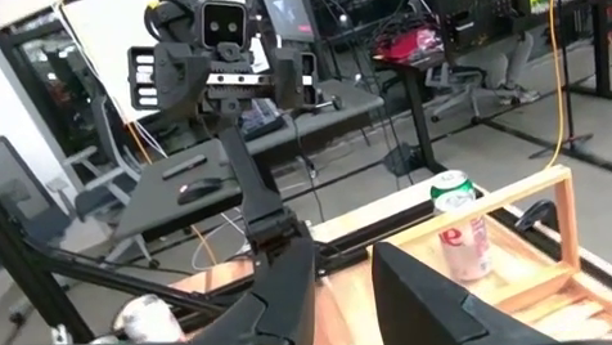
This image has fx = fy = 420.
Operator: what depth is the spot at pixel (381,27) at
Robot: 2901 millimeters
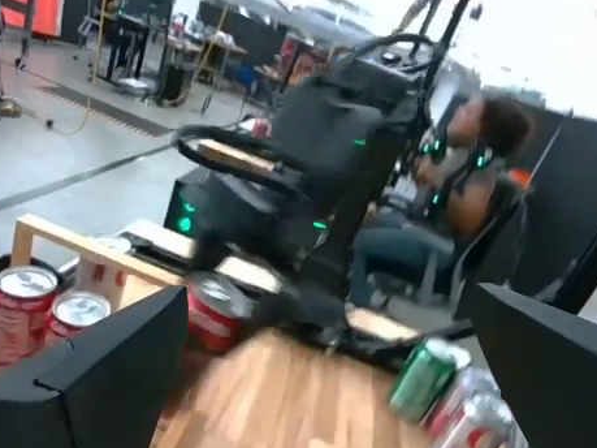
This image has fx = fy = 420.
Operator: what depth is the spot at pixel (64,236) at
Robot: 455 millimeters
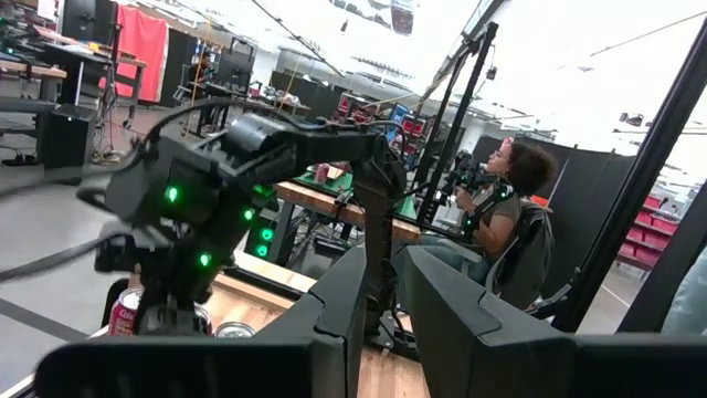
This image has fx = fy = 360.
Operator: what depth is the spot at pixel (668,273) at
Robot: 2390 millimeters
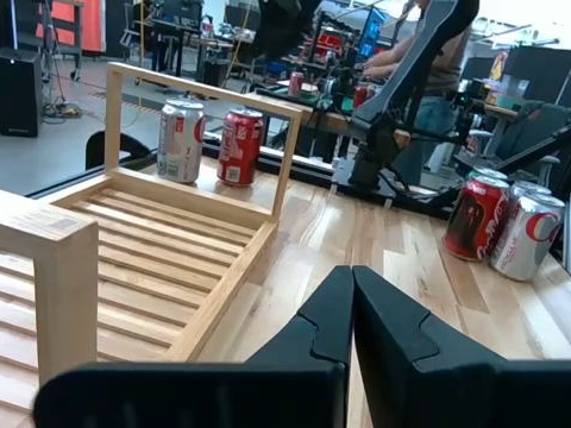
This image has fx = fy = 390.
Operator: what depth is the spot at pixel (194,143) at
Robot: 599 millimeters
